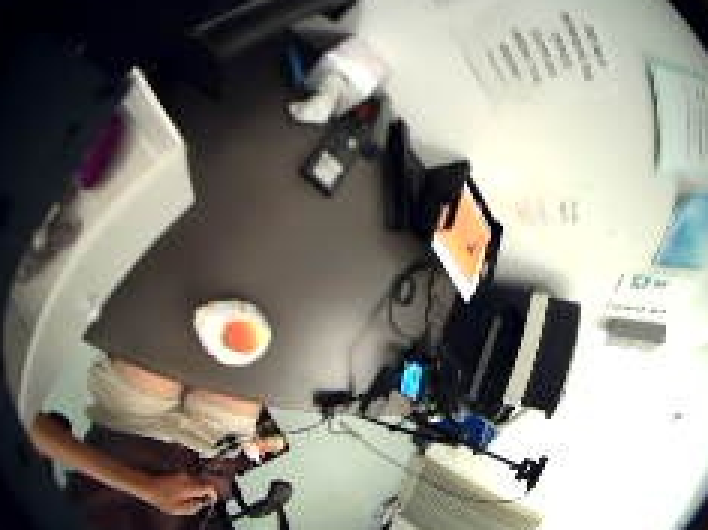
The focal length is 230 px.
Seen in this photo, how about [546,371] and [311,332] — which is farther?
[546,371]

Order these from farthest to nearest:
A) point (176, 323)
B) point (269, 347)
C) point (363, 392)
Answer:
point (363, 392)
point (269, 347)
point (176, 323)

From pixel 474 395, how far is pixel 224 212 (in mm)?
1160

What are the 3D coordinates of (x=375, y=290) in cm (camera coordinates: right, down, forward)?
(5.3, 6.5, 57.1)

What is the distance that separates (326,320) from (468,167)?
54.4cm

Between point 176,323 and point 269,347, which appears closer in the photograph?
point 176,323

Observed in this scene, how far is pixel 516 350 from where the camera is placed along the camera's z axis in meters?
0.937

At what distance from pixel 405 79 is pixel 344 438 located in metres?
2.041

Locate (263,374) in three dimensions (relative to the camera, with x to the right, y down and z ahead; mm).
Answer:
(-179, 217, 405)

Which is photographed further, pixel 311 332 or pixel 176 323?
pixel 311 332

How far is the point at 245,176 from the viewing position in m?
0.367

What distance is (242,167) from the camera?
0.362 meters

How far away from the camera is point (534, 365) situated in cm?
73.3

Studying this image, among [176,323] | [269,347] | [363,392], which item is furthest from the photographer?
[363,392]

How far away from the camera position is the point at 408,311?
659mm

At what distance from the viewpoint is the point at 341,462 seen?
145.5 cm

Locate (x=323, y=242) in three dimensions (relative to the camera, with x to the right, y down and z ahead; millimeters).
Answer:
(-64, -48, 476)

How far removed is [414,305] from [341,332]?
0.266m

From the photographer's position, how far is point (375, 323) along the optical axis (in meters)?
0.580

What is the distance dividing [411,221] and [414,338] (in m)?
0.363

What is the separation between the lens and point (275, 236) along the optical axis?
410mm

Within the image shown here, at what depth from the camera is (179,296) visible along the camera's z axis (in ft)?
1.011

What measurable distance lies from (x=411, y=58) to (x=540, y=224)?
25.61 inches
